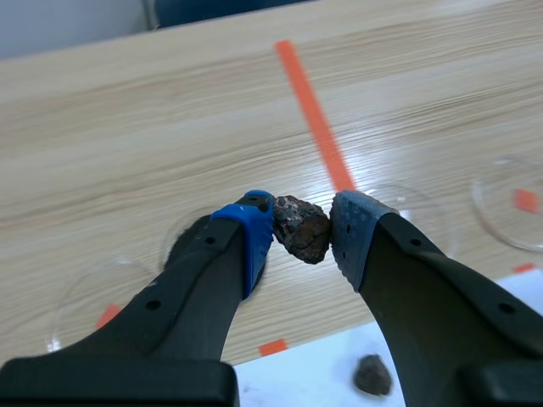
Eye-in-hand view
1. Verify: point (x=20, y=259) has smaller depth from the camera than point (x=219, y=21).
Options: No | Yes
Yes
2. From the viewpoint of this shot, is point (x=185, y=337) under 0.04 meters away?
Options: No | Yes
No
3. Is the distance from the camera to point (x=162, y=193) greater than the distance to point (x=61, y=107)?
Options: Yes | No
No
